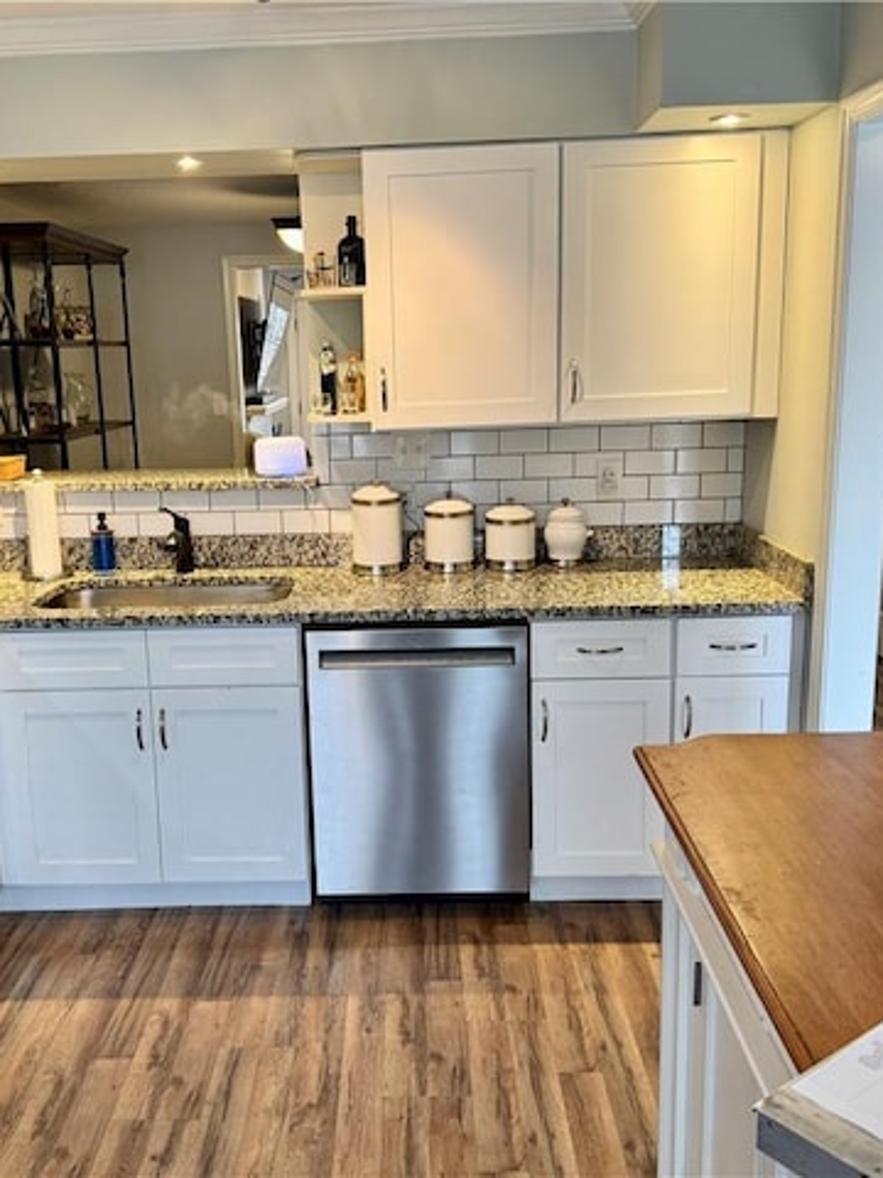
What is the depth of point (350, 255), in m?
3.068
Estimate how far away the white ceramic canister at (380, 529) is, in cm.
320.3
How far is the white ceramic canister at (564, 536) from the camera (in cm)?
322.3
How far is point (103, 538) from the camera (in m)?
3.350
